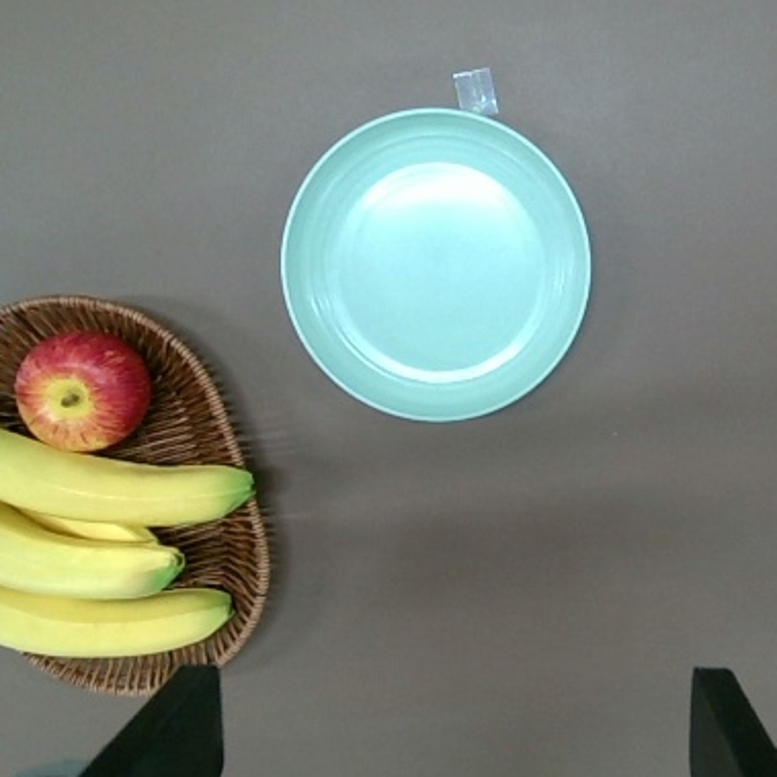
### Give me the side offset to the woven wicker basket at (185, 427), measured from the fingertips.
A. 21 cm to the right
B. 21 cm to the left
B. 21 cm to the left

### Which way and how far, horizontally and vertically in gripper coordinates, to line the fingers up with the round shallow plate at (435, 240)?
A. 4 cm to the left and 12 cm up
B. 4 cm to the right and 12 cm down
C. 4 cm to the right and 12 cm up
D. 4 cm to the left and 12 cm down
A. 4 cm to the left and 12 cm up

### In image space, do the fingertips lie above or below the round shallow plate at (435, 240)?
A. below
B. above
A. below

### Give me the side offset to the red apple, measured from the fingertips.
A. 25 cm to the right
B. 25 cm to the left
B. 25 cm to the left

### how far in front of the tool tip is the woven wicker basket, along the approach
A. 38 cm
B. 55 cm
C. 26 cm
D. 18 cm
A. 38 cm

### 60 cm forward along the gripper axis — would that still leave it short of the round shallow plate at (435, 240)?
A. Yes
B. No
B. No

